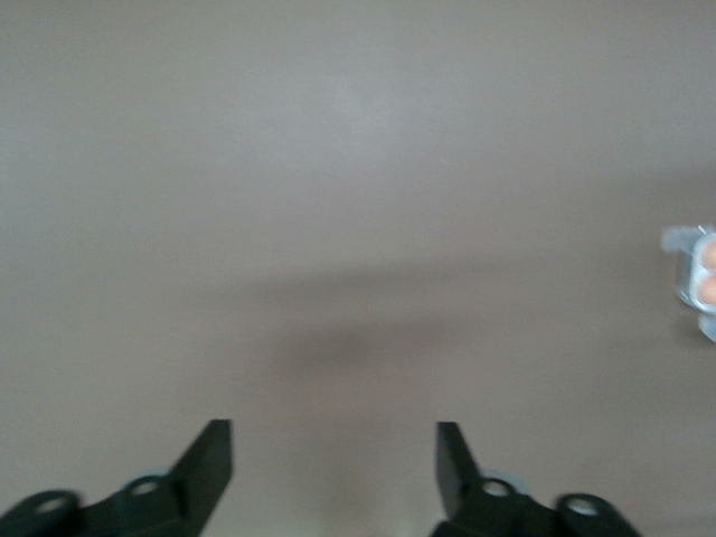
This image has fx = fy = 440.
Find the box. Give the pixel, then the depth in inches.

(696, 269), 22.1 in

Please tell me the depth of the spot at pixel (570, 439) as seen from the camera. Tell me briefly.

The depth of the spot at pixel (570, 439) is 24.3 in.

